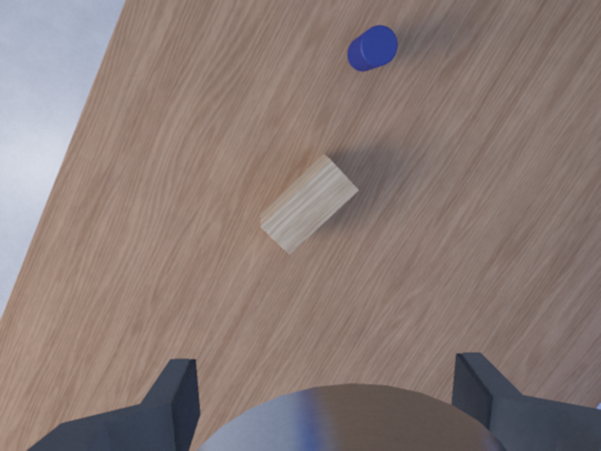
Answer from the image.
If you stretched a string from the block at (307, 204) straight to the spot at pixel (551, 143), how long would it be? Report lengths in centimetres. 30.7 cm.
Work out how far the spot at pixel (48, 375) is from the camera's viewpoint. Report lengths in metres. 0.504 m.
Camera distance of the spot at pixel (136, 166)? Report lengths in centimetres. 44.3 cm.
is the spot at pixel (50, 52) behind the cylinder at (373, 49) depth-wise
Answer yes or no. Yes.
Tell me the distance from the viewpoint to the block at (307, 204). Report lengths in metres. 0.419 m.
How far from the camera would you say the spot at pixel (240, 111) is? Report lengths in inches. 17.2 in.
